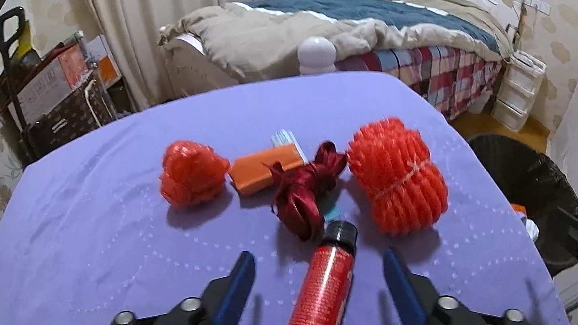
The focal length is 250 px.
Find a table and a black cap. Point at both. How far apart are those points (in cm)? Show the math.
Table: pixel (115, 245), depth ≈ 14.6 cm
Black cap: pixel (341, 232), depth ≈ 13.3 cm
Difference across the image ≈ 17.9 cm
Depth difference = 14.6 - 13.3 = 1.3 cm
Straight-line distance = sqrt(difference across the image^2 + depth difference^2) = sqrt(17.9^2 + 1.3^2) = 17.9 cm
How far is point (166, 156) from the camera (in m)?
0.169
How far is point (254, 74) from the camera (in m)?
0.398
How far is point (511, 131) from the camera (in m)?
1.347
